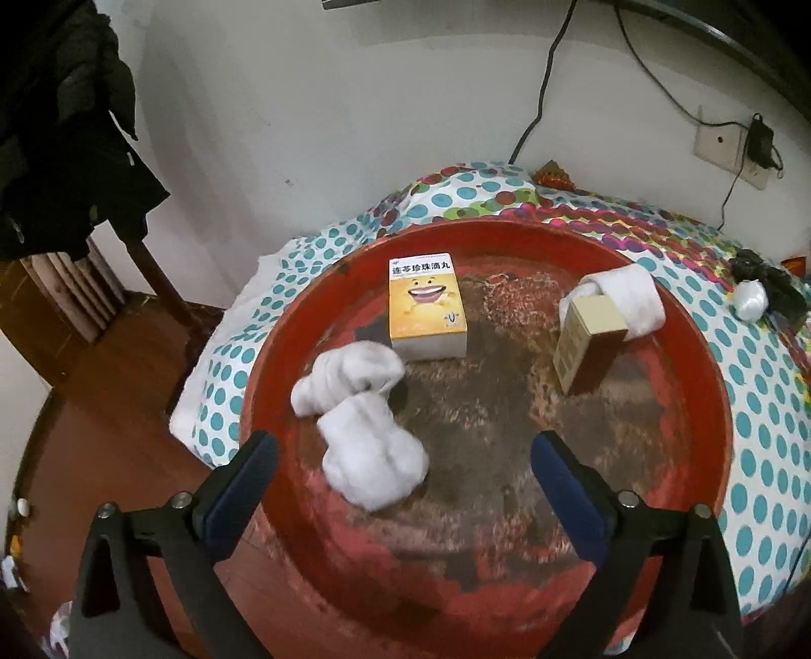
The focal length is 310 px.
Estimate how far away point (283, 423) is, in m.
0.196
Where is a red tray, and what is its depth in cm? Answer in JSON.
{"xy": [469, 568], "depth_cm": 13.2}
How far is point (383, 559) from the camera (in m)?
0.141
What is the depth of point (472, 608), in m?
0.116
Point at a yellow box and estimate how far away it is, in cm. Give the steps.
Position in the image: (426, 314)
Opposite edges: (389, 310), (461, 304)
Span in pixels = √((461 - 389)² + (310 - 304)²) = 72 px
Real span ≈ 5.0 cm
Depth = focal length × real span / span in pixels = 310 × 5.0 / 72 = 21.5 cm
